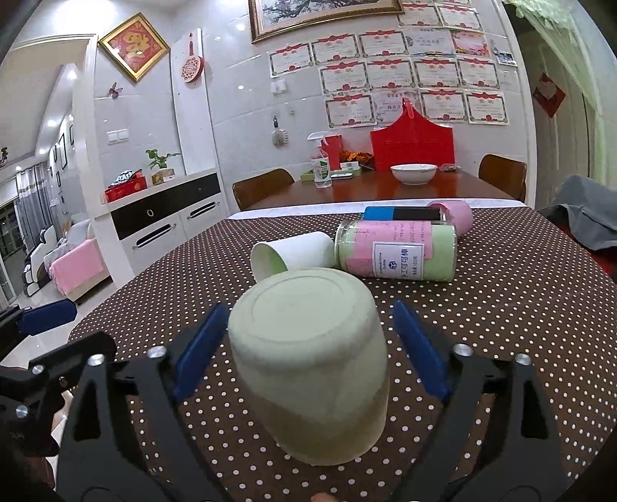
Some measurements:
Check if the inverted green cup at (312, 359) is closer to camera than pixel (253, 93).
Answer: yes
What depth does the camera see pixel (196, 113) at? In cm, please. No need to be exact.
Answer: 142
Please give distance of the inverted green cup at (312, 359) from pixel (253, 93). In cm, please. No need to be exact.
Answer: 159
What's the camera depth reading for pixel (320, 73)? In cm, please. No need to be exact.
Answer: 112
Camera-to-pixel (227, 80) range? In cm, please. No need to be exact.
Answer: 128
